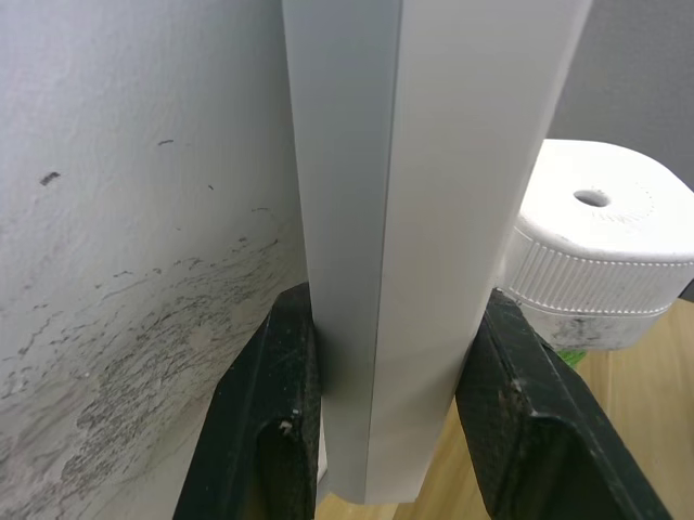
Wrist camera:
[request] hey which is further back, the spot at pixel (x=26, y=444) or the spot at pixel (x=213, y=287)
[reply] the spot at pixel (x=213, y=287)
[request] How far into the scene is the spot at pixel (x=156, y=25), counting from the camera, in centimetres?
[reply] about 7.0 centimeters
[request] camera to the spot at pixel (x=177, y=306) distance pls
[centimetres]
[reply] about 10.2 centimeters
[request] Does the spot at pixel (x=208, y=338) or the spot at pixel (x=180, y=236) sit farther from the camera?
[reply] the spot at pixel (x=208, y=338)
